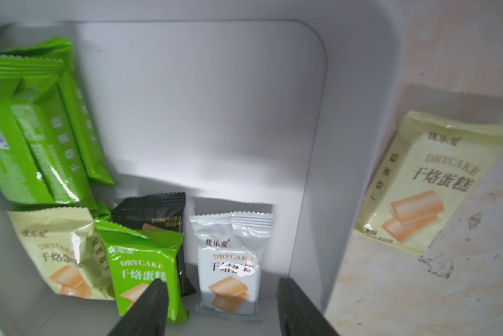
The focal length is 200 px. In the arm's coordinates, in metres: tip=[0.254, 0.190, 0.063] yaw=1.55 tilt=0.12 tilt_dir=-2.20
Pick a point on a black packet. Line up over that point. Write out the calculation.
Black packet: at (151, 209)
Spot straight below the gripper: (231, 221)
Offset right in the picture ≈ -0.053 m
Offset up in the picture ≈ 0.006 m
Picture right, in the arm's axes = (cos(yaw), sin(yaw)) = (cos(1.55), sin(1.55)) = (0.021, 1.000)
Picture up, in the arm's axes = (-sin(yaw), cos(yaw)) = (-1.000, 0.021)
Move = offset right × picture right + offset up × picture up = -0.053 × (0.021, 1.000) + 0.006 × (-1.000, 0.021) = (-0.007, -0.053) m
Target = tip + move = (0.254, 0.190) + (-0.007, -0.053) = (0.247, 0.137) m
Distance to move = √((-0.007)² + (-0.053)²) = 0.053 m
Lined up before the move (within 0.02 m)? 0.053 ≥ 0.02, so no
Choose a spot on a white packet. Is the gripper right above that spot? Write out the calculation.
White packet: at (229, 257)
Spot straight below the gripper: (231, 221)
Offset right in the picture ≈ -0.001 m
Offset up in the picture ≈ -0.023 m
Picture right, in the arm's axes = (cos(yaw), sin(yaw)) = (cos(1.55), sin(1.55)) = (0.021, 1.000)
Picture up, in the arm's axes = (-sin(yaw), cos(yaw)) = (-1.000, 0.021)
Move = offset right × picture right + offset up × picture up = -0.001 × (0.021, 1.000) + (-0.023) × (-1.000, 0.021) = (0.023, -0.001) m
Target = tip + move = (0.254, 0.190) + (0.023, -0.001) = (0.277, 0.189) m
Distance to move = √(0.023² + (-0.001)²) = 0.023 m
Lined up (within 0.02 m)? 0.023 ≥ 0.02, so no
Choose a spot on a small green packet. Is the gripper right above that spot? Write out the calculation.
Small green packet: at (142, 257)
Spot straight below the gripper: (231, 221)
Offset right in the picture ≈ -0.050 m
Offset up in the picture ≈ -0.009 m
Picture right, in the arm's axes = (cos(yaw), sin(yaw)) = (cos(1.55), sin(1.55)) = (0.021, 1.000)
Picture up, in the arm's axes = (-sin(yaw), cos(yaw)) = (-1.000, 0.021)
Move = offset right × picture right + offset up × picture up = -0.050 × (0.021, 1.000) + (-0.009) × (-1.000, 0.021) = (0.008, -0.050) m
Target = tip + move = (0.254, 0.190) + (0.008, -0.050) = (0.262, 0.140) m
Distance to move = √(0.008² + (-0.050)²) = 0.051 m
Lined up (within 0.02 m)? 0.051 ≥ 0.02, so no
